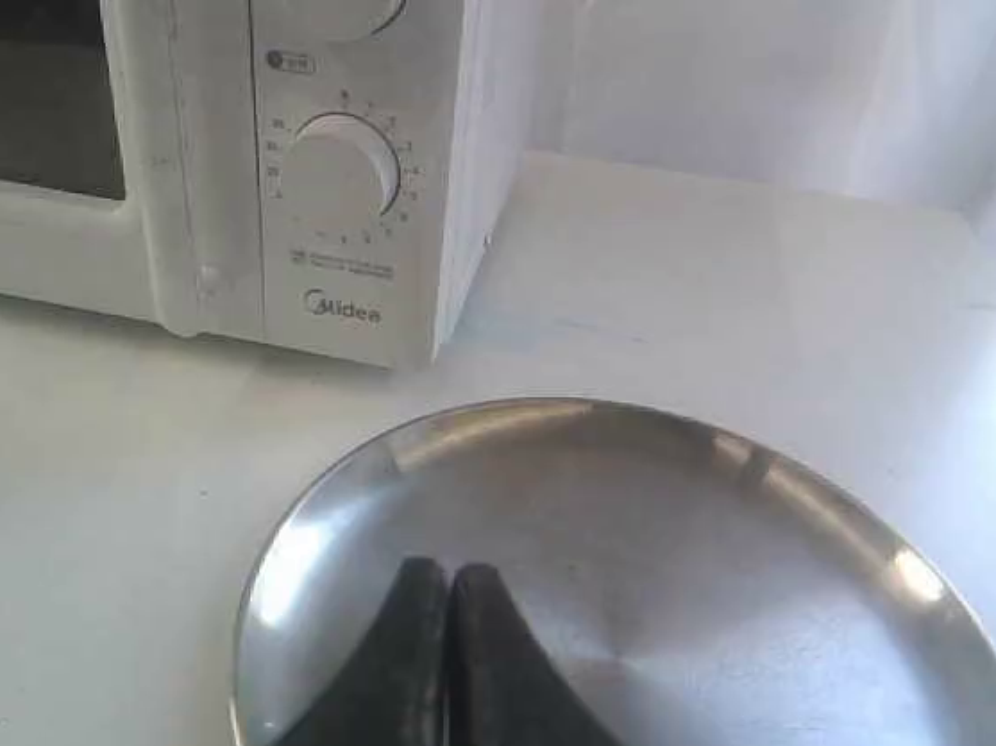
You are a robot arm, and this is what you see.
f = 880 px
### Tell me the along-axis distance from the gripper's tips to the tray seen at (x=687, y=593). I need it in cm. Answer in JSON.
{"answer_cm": 18.5}

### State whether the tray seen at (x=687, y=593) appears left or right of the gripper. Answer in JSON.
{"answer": "right"}

